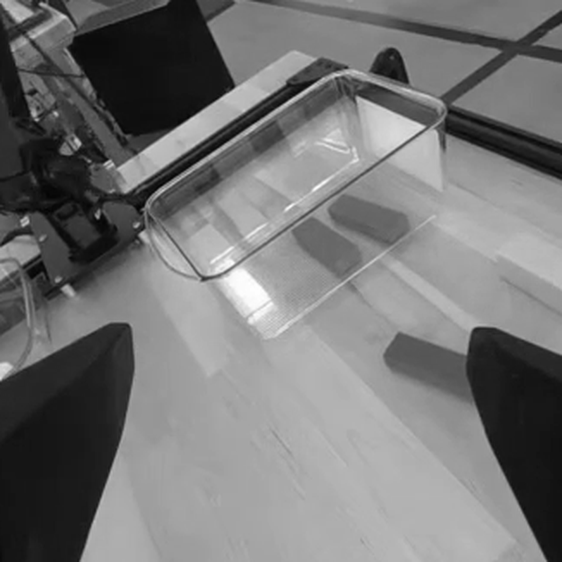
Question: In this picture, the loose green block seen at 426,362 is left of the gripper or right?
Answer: right

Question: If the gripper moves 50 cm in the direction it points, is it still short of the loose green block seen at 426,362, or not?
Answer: Nope.

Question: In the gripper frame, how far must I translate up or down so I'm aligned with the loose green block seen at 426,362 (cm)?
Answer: 14.8 down

